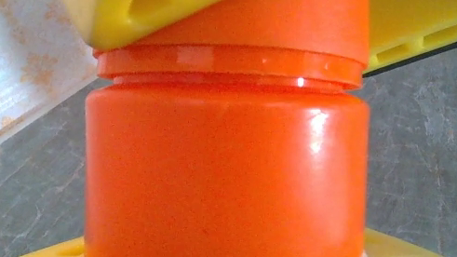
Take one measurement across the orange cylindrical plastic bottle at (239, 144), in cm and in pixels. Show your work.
Real span ≈ 4.6 cm
Endpoints: (87, 144), (366, 144)
Span in pixels = 366 − 87 = 279 px
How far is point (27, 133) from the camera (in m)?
0.47
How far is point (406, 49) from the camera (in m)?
0.09
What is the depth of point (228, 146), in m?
0.05
